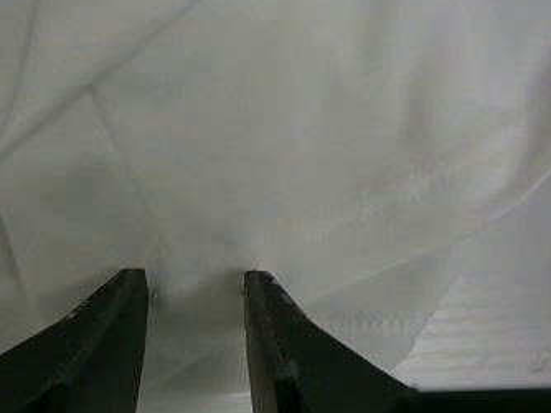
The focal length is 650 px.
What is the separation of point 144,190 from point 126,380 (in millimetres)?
45

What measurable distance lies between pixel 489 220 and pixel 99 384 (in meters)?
0.111

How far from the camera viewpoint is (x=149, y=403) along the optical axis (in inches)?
6.27

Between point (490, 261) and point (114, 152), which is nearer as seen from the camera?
point (114, 152)

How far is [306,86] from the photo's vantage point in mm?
155

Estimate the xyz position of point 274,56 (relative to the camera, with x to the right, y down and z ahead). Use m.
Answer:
(0.000, -0.035, 0.152)

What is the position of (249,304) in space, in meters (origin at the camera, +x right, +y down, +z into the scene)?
(-0.006, 0.021, 0.138)

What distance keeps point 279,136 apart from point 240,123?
0.010m

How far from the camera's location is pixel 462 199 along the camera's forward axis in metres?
0.166

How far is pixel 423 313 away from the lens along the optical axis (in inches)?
6.76

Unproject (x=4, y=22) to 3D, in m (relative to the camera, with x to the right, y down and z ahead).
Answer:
(-0.060, -0.041, 0.137)

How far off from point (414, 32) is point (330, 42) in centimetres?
2.1

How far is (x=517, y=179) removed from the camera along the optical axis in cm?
16.9

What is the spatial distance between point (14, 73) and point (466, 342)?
0.135 m

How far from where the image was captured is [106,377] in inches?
4.15

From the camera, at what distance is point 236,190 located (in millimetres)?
154

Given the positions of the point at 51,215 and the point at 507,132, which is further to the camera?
the point at 507,132

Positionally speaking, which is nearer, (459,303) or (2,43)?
(2,43)

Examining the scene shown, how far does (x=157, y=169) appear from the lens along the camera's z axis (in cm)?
15.0

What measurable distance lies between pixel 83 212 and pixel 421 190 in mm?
82

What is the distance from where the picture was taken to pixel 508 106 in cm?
16.6
